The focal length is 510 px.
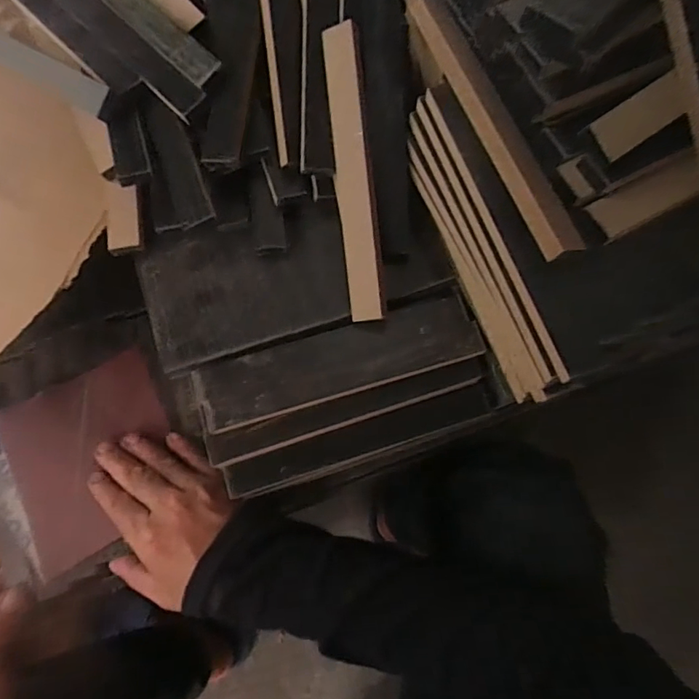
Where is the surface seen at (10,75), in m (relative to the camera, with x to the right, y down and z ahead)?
(-0.247, -0.200, 0.368)

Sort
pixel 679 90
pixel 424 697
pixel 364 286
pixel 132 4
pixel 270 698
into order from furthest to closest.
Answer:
pixel 270 698
pixel 424 697
pixel 132 4
pixel 364 286
pixel 679 90

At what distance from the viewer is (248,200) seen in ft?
1.138

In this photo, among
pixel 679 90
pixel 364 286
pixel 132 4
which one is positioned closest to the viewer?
pixel 679 90

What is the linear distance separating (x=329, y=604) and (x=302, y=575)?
0.077 feet

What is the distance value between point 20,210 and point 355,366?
25.1 centimetres

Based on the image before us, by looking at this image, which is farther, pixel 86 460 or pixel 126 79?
pixel 86 460

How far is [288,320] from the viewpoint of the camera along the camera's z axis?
1.044 ft

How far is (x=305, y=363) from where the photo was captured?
31.2 centimetres

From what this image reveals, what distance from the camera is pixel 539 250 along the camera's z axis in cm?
23.6

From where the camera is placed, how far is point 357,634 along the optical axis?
310 millimetres

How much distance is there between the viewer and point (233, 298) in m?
0.324

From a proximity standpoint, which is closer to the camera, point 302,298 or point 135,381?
point 302,298

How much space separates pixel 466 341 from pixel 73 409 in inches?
11.57

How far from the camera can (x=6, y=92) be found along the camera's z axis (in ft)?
1.194

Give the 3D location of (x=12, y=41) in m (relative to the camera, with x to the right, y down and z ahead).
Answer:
(-0.250, -0.229, 0.374)

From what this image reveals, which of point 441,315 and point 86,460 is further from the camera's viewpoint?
point 86,460

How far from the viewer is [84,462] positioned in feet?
1.219

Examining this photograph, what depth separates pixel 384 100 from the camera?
289 mm

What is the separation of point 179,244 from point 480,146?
201 millimetres

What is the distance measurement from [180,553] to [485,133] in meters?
0.293

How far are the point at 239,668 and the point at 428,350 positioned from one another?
723 millimetres

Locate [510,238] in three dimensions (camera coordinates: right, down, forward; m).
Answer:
(0.078, -0.054, 0.247)
